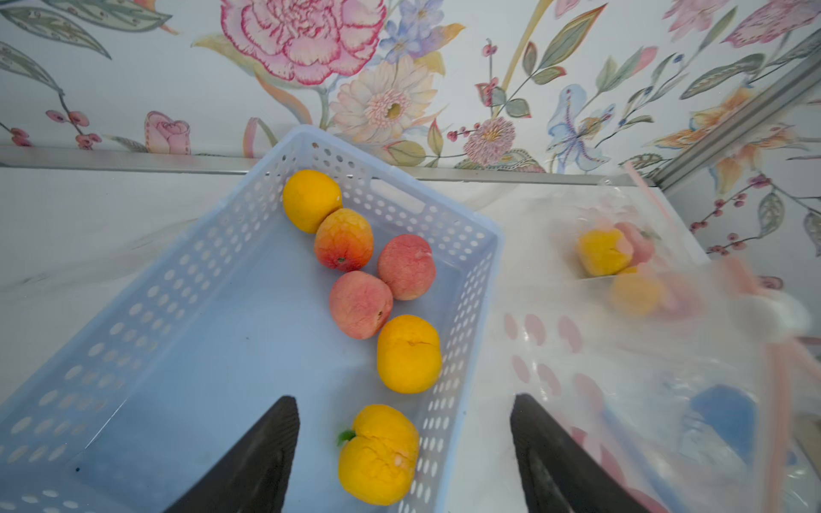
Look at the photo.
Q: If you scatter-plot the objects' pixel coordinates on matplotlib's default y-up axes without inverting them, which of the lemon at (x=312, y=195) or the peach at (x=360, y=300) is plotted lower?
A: The lemon.
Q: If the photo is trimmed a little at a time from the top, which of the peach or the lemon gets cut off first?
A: The lemon.
